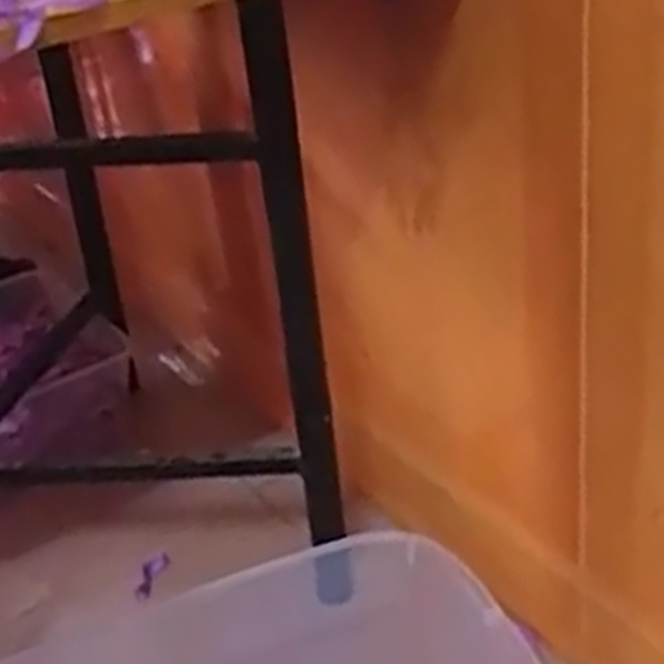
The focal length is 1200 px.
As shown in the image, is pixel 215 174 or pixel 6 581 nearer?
pixel 6 581

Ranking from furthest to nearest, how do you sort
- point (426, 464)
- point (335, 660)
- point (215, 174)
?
point (215, 174), point (426, 464), point (335, 660)

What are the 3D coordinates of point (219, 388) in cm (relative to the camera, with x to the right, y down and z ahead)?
(-15.4, 7.7, 166.0)

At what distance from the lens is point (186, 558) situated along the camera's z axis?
53.24 inches

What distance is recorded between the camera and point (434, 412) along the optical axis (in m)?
1.315

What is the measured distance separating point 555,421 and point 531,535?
13.3cm

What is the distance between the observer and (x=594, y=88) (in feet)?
2.899

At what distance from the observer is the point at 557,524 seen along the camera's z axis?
4.307 feet

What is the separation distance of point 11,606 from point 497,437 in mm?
546

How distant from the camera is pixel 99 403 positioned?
145.4cm

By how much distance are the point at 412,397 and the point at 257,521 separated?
226 mm

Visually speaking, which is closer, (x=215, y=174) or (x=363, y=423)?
(x=363, y=423)

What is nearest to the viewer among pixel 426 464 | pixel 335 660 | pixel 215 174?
pixel 335 660

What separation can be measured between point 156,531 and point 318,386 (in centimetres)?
34.0

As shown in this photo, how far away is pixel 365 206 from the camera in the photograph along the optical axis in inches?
47.19

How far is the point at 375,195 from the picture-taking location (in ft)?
3.893

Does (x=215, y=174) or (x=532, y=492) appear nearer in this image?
(x=532, y=492)

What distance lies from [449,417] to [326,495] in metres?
0.229

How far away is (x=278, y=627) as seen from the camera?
4.058ft

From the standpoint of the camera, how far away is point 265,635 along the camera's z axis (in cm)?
123.9

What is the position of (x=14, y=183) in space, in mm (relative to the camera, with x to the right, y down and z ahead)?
(-498, -234, 1911)

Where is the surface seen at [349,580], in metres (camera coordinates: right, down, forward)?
(0.018, 0.251, 1.222)

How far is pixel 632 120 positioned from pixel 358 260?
0.443m
